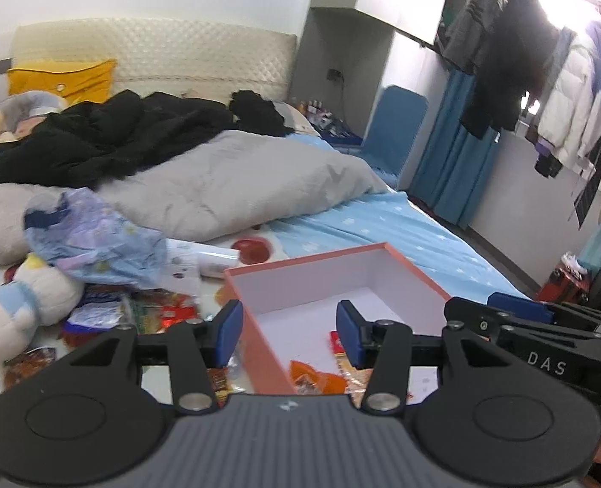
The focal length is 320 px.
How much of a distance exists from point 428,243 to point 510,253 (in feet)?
5.77

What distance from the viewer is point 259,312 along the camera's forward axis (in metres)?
0.55

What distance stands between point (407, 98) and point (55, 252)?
6.323 feet

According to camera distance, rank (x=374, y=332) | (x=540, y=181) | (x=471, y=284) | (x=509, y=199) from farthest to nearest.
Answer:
(x=509, y=199), (x=540, y=181), (x=471, y=284), (x=374, y=332)

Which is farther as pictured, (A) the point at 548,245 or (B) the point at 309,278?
(A) the point at 548,245

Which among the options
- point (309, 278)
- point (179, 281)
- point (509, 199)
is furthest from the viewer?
point (509, 199)

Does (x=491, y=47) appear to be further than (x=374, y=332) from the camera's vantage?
Yes

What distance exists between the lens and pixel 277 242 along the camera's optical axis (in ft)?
2.44

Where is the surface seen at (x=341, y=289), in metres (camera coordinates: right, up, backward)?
(0.083, -0.091, -0.636)

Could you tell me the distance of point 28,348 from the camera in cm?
34.3

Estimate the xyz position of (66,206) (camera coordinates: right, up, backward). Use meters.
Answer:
(-0.397, 0.060, -0.433)

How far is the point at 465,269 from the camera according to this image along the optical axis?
2.778ft

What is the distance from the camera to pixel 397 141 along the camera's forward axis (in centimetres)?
185.2

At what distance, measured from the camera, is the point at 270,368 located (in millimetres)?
362

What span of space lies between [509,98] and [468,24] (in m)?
0.44

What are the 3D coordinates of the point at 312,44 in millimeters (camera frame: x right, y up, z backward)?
(90, 1377, -1907)

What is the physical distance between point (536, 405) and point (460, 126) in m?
2.63

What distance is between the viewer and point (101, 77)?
50.32 inches

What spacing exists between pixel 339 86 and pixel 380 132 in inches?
20.65

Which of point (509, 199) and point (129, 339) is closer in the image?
point (129, 339)

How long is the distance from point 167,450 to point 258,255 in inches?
25.42

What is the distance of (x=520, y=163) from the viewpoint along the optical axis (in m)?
1.92

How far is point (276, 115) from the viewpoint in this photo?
4.785ft
